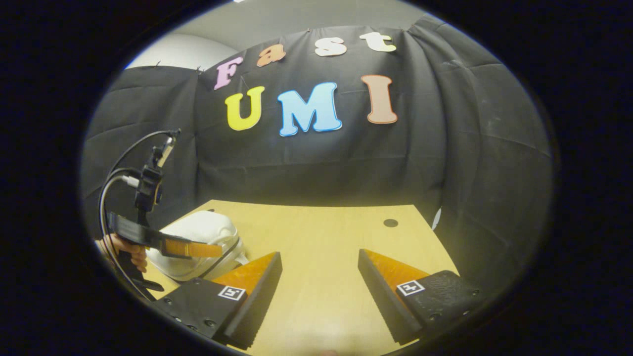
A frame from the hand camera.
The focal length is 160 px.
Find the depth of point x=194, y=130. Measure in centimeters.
93.3 cm
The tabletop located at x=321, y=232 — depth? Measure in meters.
0.514 m
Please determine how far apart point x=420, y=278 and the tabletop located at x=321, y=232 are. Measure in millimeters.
462 mm
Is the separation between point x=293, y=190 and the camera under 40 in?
yes
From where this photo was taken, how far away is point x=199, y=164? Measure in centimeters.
99.6 cm
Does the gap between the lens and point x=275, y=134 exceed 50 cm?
yes
